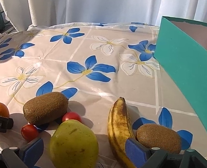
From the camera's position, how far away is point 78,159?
151 millimetres

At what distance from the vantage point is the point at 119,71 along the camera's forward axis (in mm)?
339

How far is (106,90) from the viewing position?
292 millimetres

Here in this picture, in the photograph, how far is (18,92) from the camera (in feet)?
0.930

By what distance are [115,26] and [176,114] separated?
13.92 inches

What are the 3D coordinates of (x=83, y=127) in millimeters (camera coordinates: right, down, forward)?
(-22, 49, 175)

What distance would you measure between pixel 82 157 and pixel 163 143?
0.104m

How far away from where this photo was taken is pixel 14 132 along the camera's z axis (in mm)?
216

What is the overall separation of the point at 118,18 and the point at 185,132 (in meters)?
0.490

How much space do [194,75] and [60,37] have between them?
14.87 inches

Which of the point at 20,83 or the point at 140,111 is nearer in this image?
the point at 140,111

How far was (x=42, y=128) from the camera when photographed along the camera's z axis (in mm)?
226

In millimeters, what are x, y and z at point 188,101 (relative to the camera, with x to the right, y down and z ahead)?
(168, 30, 282)

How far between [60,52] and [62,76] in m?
0.100

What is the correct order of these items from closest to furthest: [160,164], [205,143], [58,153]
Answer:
1. [160,164]
2. [58,153]
3. [205,143]

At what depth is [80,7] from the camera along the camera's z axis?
0.542 m

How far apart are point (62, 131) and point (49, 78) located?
0.582 ft

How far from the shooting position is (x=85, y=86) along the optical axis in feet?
0.984

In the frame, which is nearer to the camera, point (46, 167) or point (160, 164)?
point (160, 164)

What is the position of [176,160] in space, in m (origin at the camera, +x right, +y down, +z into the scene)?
(0.045, 0.043, 0.079)

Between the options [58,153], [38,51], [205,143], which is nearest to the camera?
[58,153]

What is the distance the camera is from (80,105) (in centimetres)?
26.5

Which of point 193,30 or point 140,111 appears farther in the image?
point 193,30
